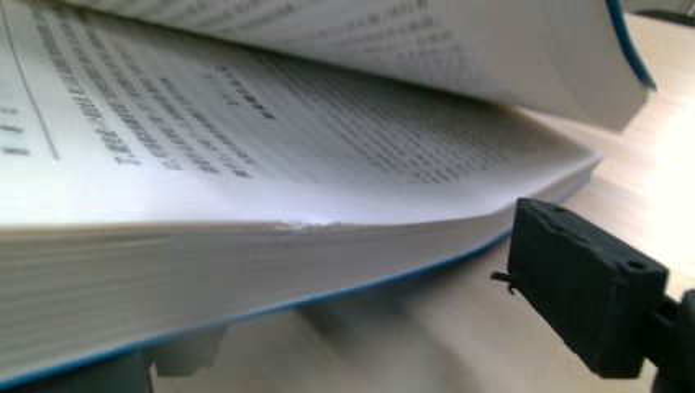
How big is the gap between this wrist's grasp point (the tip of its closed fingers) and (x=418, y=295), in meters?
0.06

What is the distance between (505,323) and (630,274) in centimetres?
9.0

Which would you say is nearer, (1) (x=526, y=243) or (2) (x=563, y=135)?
(1) (x=526, y=243)

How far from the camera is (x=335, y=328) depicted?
0.457ft

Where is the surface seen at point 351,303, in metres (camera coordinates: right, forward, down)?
(0.002, 0.147, 0.044)

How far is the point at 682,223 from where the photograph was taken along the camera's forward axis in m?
0.18

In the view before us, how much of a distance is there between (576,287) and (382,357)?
0.08m

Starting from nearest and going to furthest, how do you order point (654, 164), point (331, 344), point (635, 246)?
1. point (331, 344)
2. point (635, 246)
3. point (654, 164)

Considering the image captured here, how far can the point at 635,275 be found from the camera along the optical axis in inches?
2.42

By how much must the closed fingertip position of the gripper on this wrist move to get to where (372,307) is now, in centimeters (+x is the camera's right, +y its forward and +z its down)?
(0.2, 3.4, 3.7)

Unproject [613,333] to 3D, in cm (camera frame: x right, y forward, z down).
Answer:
(4.9, 6.5, 2.5)

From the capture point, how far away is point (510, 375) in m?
0.13

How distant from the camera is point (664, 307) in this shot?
64mm

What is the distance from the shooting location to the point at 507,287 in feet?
0.49

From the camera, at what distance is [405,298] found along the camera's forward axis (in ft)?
0.49

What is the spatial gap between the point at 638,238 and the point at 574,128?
0.10m

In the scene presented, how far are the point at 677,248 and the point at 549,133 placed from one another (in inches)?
3.62

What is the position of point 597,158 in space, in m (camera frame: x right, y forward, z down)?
(0.151, 0.212, -0.024)

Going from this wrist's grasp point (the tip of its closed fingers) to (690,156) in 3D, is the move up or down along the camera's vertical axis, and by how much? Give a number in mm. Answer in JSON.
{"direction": "up", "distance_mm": 34}

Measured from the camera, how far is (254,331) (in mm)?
137

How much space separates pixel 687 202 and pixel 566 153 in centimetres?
6.6

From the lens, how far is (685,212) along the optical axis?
189 millimetres

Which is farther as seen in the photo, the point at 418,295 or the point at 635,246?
the point at 635,246

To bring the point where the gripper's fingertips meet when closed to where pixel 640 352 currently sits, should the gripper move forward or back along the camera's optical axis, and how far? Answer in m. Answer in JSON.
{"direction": "back", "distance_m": 0.047}

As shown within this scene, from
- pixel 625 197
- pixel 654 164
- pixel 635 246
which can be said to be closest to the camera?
pixel 635 246

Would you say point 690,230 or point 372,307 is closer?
point 372,307

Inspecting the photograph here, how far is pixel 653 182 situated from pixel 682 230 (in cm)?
3.7
